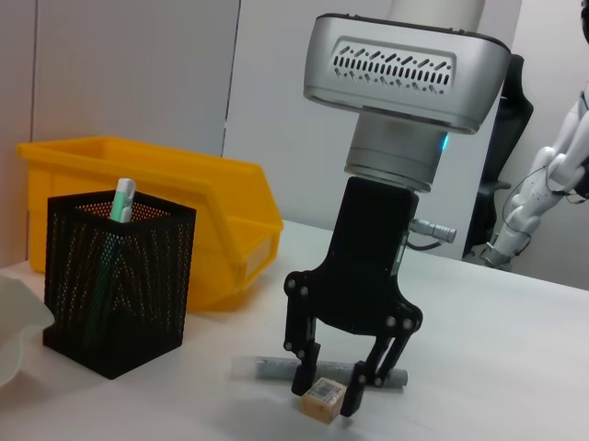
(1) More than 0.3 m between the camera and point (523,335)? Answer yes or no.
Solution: Yes
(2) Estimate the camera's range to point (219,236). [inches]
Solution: 18.4
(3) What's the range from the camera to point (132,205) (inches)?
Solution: 15.5
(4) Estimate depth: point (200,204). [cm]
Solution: 46.4
